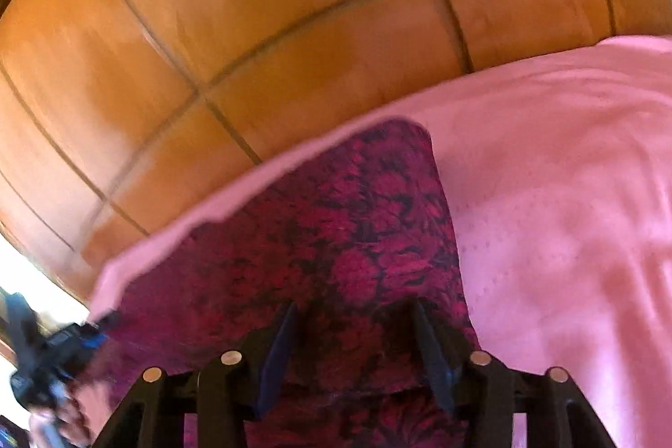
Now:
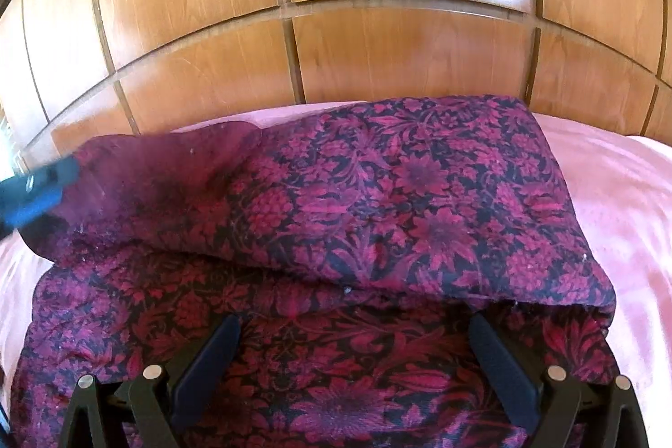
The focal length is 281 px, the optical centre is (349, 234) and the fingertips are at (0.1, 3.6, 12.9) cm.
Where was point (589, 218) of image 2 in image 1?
[509, 221]
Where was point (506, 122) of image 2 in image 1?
[369, 165]
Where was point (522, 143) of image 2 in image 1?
[382, 187]
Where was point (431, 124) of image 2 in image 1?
[292, 200]
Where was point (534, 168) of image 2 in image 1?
[394, 216]
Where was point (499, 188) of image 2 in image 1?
[337, 263]
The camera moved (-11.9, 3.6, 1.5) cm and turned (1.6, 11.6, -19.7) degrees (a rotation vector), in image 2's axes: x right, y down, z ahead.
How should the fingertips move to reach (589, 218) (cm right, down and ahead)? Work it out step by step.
Same point in image 1: (509, 221)
Lens distortion: too large to triangulate
Depth: about 15.1 cm
Right of the camera: about 17.8 cm
Down from the camera: about -1.2 cm
Offset = (right, down, depth) - fingertips = (17.8, -1.2, 15.1) - (0.1, 3.6, 12.9) = (17.7, -4.8, 2.2) cm
Between the fingers? no
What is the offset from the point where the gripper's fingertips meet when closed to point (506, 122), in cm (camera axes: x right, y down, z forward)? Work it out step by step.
Same point in image 1: (369, 165)
Lens distortion: too large to triangulate
Depth: about 14.9 cm
Right of the camera: about 10.1 cm
Down from the camera: about -7.2 cm
Offset = (right, down, depth) - fingertips = (10.1, -7.2, 14.9) - (0.1, 3.6, 12.9) = (10.0, -10.8, 2.0) cm
Between the fingers? no
